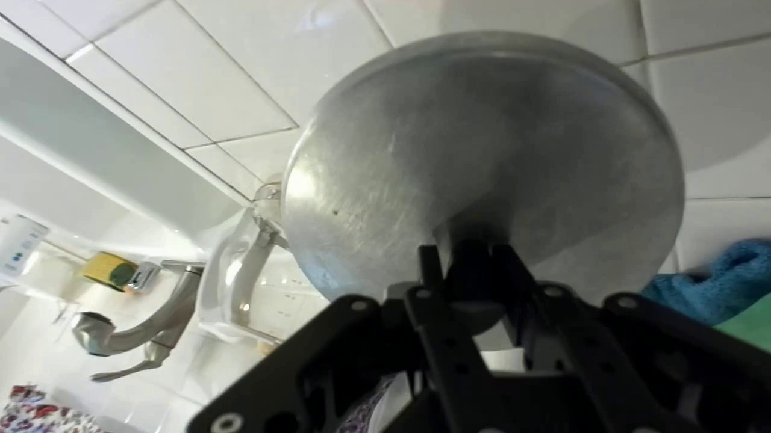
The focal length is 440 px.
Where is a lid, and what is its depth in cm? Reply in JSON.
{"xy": [385, 151], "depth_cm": 15.4}
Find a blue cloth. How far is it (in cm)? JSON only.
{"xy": [717, 282], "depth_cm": 29.7}
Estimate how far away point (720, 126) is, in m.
0.212
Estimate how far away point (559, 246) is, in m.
0.168
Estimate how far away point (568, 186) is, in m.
0.150
